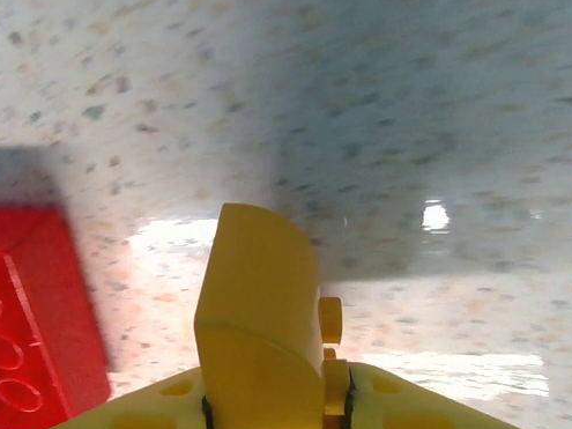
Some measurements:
**Question:** Tell me the distance between the yellow lego located at (x=259, y=311) and the red lego located at (x=6, y=317).
a. 2.0 inches
b. 2.9 inches
c. 1.4 inches
d. 1.0 inches
**Answer:** b

**Question:** Taking the point at (x=223, y=293) as the reference, how far behind it is the red lego located at (x=6, y=317) in depth?
a. 3.5 inches
b. 1.5 inches
c. 2.3 inches
d. 5.4 inches
**Answer:** b

**Question:** Compute the depth of the yellow lego located at (x=259, y=311) in camera coordinates.
a. 2.6 inches
b. 1.7 inches
**Answer:** a

**Question:** Which is nearer to us in this shot, the point at (x=74, y=175) or the point at (x=199, y=309)?
a. the point at (x=74, y=175)
b. the point at (x=199, y=309)
**Answer:** b

**Question:** how far between the point at (x=342, y=72) and the point at (x=223, y=293)
a. 1.9 inches
b. 16.3 inches
c. 8.0 inches
d. 3.9 inches
**Answer:** a

**Question:** How far off is the point at (x=475, y=236) from whoever took this picture?
a. 1.0 inches
b. 2.0 inches
c. 4.0 inches
**Answer:** c

**Question:** So how far is the point at (x=74, y=175) from the point at (x=475, y=236)?
a. 7.1 inches
b. 3.7 inches
**Answer:** b

**Question:** What distance separates the point at (x=342, y=72) from the camera?
a. 7.6 inches
b. 3.5 inches
**Answer:** b

